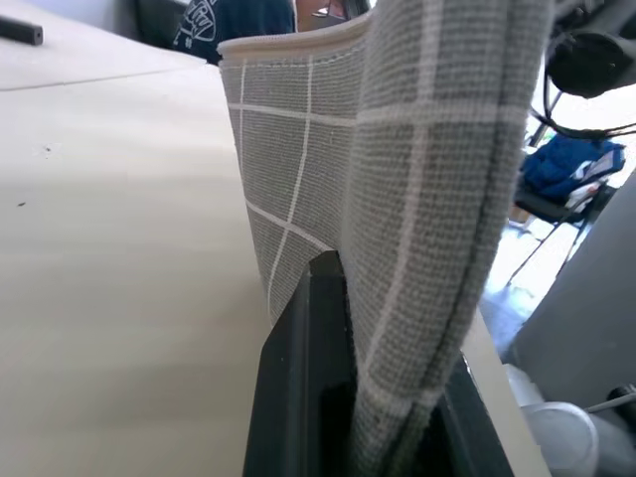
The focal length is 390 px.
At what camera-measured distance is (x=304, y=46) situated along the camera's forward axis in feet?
0.33

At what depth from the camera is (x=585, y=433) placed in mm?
355

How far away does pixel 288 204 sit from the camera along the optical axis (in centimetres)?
11.6

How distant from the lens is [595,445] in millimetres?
347

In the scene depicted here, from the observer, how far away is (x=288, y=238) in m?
0.12

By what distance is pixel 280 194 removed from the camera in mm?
118

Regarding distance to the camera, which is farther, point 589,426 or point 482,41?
point 589,426

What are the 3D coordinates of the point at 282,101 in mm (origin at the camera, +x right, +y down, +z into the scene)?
(-10, -40, 113)

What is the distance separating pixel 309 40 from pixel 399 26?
4.4 cm

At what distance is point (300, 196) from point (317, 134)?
18mm

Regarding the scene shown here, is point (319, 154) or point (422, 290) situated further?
point (319, 154)

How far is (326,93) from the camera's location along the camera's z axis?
9.7 centimetres

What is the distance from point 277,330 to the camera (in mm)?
69

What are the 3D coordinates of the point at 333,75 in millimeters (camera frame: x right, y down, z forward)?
(4, -39, 93)

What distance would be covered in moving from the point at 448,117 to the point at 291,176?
0.208ft

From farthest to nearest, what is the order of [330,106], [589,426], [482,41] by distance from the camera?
[589,426], [330,106], [482,41]

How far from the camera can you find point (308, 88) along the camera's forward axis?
0.336 feet

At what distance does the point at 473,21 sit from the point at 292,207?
0.07 meters

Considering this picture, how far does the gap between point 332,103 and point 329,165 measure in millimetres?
15

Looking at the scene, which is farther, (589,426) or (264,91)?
(589,426)

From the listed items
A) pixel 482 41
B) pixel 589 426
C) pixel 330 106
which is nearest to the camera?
pixel 482 41

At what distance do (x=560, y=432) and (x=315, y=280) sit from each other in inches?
16.19

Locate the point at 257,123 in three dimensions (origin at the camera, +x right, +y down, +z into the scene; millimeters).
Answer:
(-19, -37, 124)
